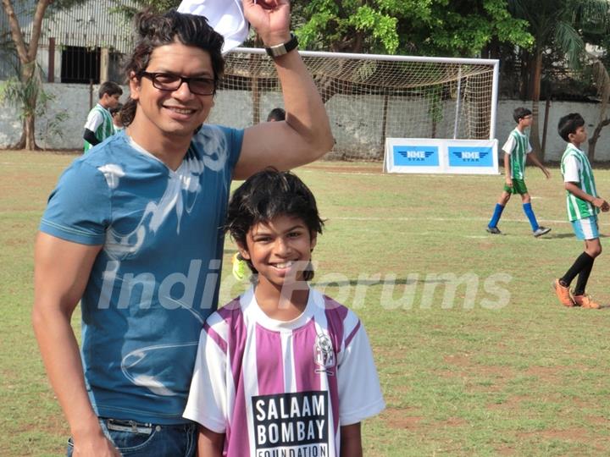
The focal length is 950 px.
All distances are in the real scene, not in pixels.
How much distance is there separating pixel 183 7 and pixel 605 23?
30.6 meters

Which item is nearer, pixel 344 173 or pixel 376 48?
pixel 344 173

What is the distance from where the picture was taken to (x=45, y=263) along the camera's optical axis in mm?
2391

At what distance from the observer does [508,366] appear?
700 cm

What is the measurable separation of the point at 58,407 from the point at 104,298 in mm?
3699

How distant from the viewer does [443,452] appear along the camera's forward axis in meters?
5.24

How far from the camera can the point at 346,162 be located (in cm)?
2802

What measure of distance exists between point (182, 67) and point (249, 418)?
999mm

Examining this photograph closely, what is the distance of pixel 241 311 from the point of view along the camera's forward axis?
2.78m

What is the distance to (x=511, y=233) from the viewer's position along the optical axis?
14508mm

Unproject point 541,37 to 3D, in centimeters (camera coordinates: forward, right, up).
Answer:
(3002, 745, 601)

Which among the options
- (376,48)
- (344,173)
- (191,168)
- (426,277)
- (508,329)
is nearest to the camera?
(191,168)

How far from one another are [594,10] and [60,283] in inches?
1213

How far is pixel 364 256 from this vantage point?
38.6ft

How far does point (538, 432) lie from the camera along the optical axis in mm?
5613

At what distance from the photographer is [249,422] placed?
271 cm

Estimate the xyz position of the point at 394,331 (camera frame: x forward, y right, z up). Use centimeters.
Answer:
(798, 75, -86)

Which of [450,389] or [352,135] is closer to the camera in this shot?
[450,389]

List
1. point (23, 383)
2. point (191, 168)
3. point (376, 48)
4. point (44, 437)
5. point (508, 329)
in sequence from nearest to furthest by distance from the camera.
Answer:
point (191, 168) → point (44, 437) → point (23, 383) → point (508, 329) → point (376, 48)

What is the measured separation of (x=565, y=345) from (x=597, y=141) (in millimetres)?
26767

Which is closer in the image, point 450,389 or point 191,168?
point 191,168

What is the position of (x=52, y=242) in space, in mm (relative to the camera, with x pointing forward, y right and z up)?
(2391, -631, -35)

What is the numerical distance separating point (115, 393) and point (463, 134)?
2614 centimetres
